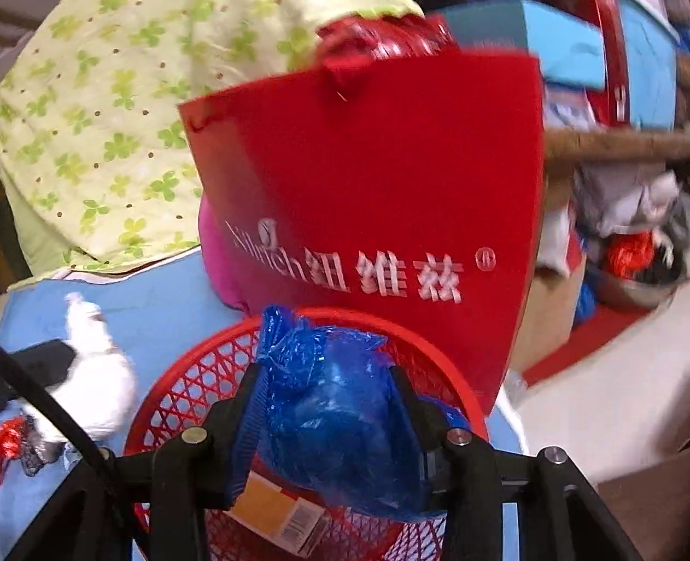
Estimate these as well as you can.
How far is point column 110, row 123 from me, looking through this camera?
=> roughly 78.6 centimetres
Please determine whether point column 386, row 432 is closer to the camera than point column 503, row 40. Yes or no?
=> yes
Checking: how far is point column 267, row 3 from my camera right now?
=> roughly 48.2 centimetres
